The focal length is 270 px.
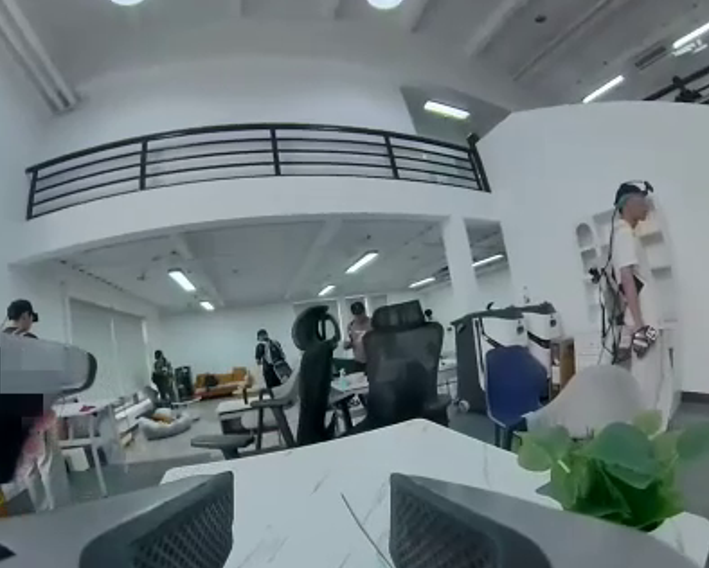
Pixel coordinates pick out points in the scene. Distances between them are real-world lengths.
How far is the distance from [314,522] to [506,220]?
4077 millimetres

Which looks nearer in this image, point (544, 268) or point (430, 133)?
point (544, 268)

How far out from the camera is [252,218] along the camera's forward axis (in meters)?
2.599

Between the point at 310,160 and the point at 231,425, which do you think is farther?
the point at 310,160

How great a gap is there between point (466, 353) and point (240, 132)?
348.6cm

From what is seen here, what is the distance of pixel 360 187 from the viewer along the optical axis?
3.054m

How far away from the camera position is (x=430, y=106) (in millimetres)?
4868

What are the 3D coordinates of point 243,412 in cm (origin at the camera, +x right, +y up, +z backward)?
(-95.5, -110.2, -204.6)

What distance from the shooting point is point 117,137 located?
8.189 feet

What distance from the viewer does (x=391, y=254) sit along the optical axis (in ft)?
17.336

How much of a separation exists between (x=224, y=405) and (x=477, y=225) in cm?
392.3

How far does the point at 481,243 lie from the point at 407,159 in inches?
94.69

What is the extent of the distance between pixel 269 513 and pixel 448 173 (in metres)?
4.304

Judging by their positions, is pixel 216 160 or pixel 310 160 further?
pixel 310 160

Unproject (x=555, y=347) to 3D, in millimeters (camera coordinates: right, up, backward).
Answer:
(2031, -539, -2434)

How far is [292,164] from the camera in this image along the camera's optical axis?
119.68 inches

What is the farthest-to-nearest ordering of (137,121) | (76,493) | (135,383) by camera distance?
1. (135,383)
2. (137,121)
3. (76,493)

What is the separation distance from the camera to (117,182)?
7.599 ft

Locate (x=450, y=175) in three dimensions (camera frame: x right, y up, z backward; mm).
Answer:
(1366, 1559, -3856)

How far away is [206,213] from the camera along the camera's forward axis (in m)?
2.414

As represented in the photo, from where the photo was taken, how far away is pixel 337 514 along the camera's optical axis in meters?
0.314

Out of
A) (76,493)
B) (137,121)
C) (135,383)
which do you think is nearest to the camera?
(76,493)

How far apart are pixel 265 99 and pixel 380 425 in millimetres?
3926
